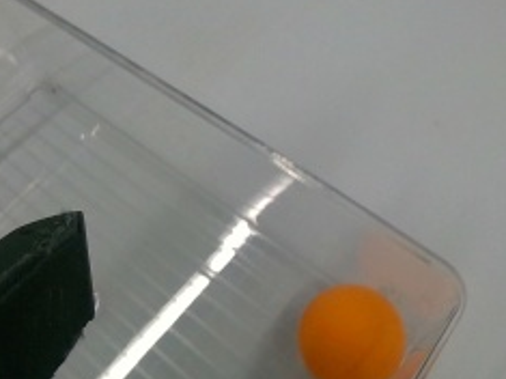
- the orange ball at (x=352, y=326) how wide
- 4.1 centimetres.
